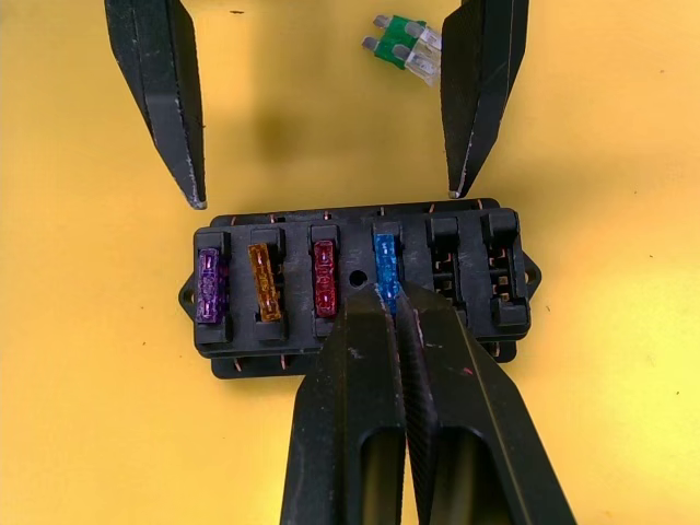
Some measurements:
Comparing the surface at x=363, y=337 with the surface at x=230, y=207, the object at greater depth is the surface at x=230, y=207.
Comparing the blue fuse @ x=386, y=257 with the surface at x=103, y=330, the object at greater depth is the surface at x=103, y=330.
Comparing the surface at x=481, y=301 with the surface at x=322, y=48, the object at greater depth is the surface at x=322, y=48.
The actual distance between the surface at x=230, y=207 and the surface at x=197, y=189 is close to 31 mm.
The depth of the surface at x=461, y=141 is 118 mm.
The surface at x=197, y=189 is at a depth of 112 mm.
